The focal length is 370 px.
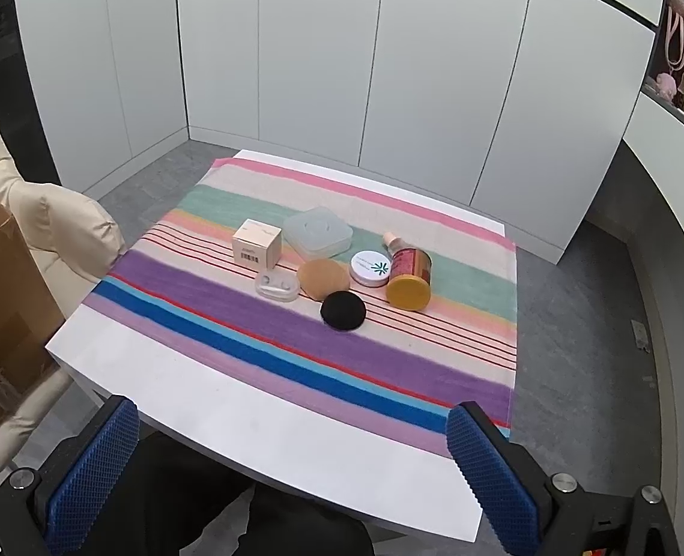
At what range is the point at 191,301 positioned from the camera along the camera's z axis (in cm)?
43.7

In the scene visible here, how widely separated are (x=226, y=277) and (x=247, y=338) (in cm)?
10.2

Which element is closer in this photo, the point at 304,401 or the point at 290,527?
the point at 290,527

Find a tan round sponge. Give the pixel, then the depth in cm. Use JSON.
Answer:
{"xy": [323, 278], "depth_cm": 47.3}

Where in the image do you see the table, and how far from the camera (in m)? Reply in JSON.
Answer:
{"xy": [265, 445], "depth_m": 0.330}

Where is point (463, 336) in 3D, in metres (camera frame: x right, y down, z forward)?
(0.158, 0.073, 0.457)

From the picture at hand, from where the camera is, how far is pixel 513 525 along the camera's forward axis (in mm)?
65

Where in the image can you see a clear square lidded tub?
(319, 230)

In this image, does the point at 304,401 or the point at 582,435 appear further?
the point at 582,435

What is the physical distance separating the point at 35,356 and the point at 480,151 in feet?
4.464

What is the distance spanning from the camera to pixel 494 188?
4.208ft

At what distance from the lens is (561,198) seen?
1176 millimetres

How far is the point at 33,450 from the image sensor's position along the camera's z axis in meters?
0.619

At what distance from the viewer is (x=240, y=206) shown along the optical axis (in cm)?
57.9

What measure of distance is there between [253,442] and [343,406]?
101 millimetres

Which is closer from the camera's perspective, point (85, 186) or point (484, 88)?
point (484, 88)

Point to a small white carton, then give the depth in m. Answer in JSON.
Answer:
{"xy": [257, 244], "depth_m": 0.450}

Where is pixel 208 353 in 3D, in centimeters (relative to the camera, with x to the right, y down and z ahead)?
(-14.9, 8.5, 39.0)

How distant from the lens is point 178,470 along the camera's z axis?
0.314 m

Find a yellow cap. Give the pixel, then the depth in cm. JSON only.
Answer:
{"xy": [408, 282], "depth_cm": 44.3}

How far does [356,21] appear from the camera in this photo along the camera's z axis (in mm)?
1055

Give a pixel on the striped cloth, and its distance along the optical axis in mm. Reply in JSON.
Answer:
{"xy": [349, 349], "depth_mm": 422}

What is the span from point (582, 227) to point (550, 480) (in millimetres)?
2001
